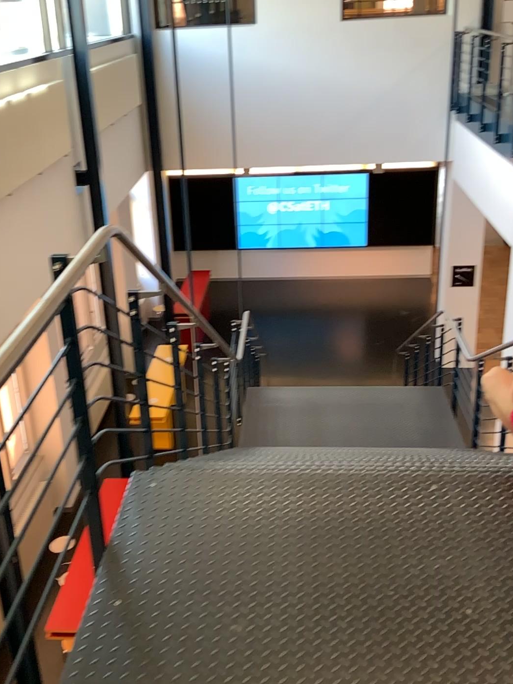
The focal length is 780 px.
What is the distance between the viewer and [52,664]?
2.06 metres

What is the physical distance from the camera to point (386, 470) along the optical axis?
9.60ft

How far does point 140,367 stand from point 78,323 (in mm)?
995

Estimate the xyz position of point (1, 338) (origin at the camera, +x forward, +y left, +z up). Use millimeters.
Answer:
(1890, 624, 8)

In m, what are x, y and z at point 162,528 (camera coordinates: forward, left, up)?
(2.56, 0.31, -0.61)

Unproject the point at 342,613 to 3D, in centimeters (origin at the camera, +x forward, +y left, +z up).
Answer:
(221, -24, -75)

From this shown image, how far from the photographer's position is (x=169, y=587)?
91.1 inches

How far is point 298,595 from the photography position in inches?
89.8

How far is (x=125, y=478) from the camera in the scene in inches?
118

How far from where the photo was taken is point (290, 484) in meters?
2.79

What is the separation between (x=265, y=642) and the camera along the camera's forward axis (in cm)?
212

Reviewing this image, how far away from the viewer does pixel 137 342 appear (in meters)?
3.37

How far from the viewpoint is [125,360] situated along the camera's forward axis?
324cm
